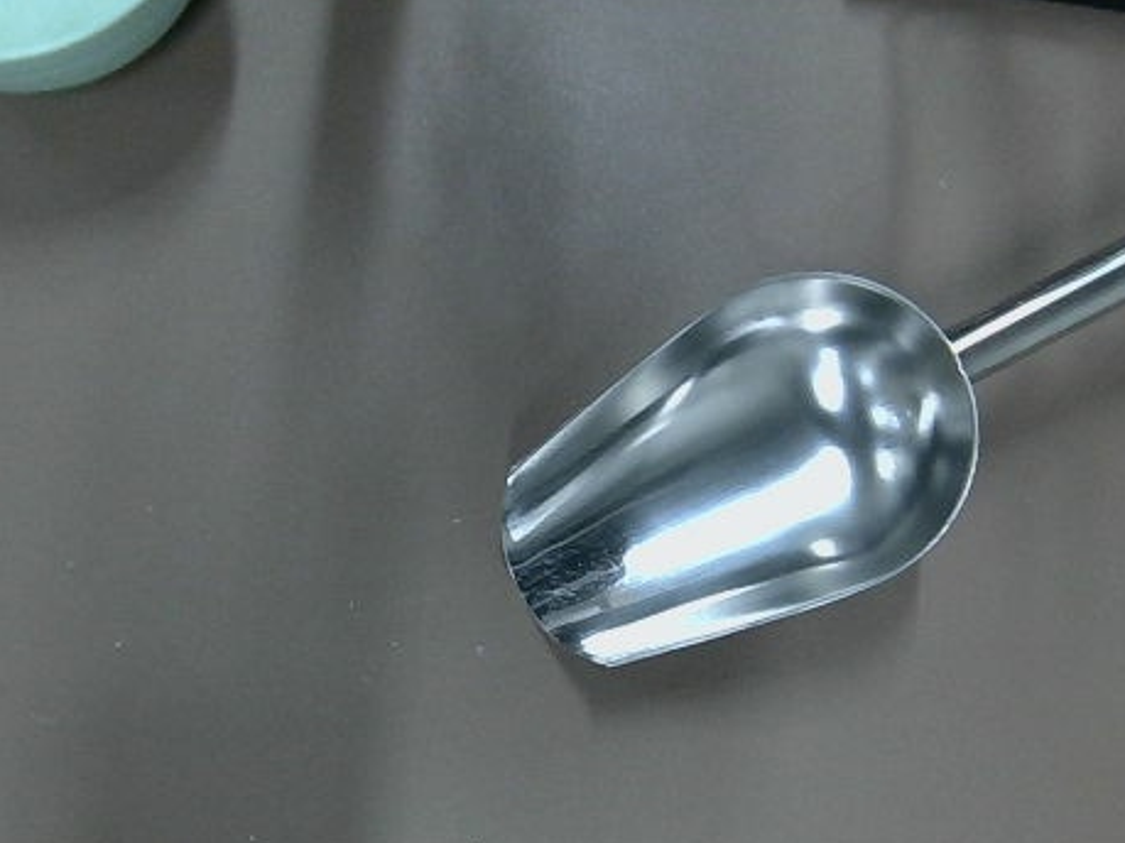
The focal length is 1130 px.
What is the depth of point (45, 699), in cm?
35.8
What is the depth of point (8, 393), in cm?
36.8
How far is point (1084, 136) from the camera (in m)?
0.392
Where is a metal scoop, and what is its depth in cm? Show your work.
Pixel: (780, 459)
Edge pixels: (811, 275), (947, 525)
Size in the image = √((947 - 811)² + (525 - 275)²) = 285 px
Physical size ≈ 8.5 cm
Distance = focal length · physical size / size in the image = 1130 · 8.5 / 285 = 33.7 cm
